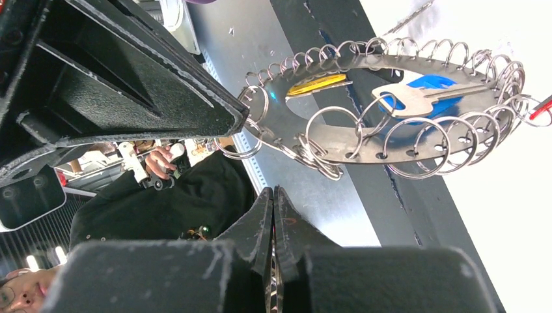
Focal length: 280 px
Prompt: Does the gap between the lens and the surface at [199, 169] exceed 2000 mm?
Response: No.

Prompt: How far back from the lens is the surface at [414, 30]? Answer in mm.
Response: I'd estimate 216 mm.

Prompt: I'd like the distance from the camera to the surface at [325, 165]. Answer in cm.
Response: Roughly 11.5 cm.

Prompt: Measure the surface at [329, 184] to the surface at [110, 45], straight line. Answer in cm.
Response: Around 35.0 cm, point to point.

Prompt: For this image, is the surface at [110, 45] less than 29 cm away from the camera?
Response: Yes.

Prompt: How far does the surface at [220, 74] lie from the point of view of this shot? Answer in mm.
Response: Somewhere near 649 mm.

